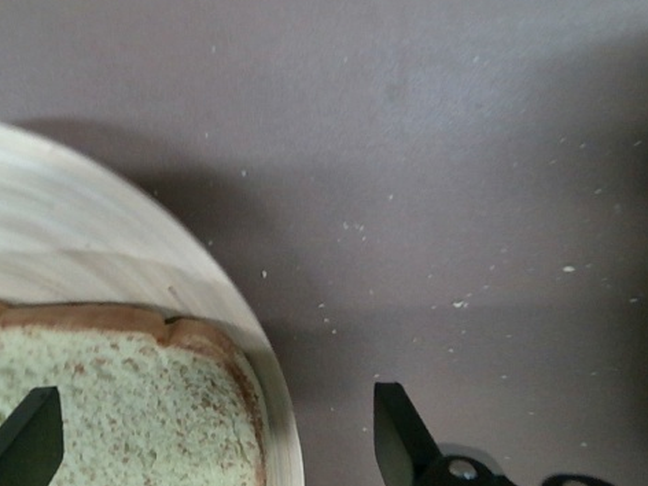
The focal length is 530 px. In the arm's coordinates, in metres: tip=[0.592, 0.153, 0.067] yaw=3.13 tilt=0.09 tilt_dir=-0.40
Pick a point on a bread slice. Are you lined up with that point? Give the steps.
Bread slice: at (162, 408)
Spot straight below the gripper: (227, 364)
Offset right in the picture ~ -0.024 m
Offset up in the picture ~ -0.017 m
Picture right, in the arm's axes = (cos(yaw), sin(yaw)) = (cos(3.13), sin(3.13)) = (-1.000, 0.012)
Picture up, in the arm's axes = (-sin(yaw), cos(yaw)) = (-0.012, -1.000)
Move = offset right * picture right + offset up * picture up = -0.024 * (-1.000, 0.012) + (-0.017) * (-0.012, -1.000) = (0.024, 0.017) m
New position = tip + move = (0.592, 0.153) + (0.024, 0.017) = (0.616, 0.170) m
Length of the move = sqrt(0.024**2 + 0.017**2) = 0.029 m
Lined up (within 0.02 m)? 0.029 >= 0.02, so no
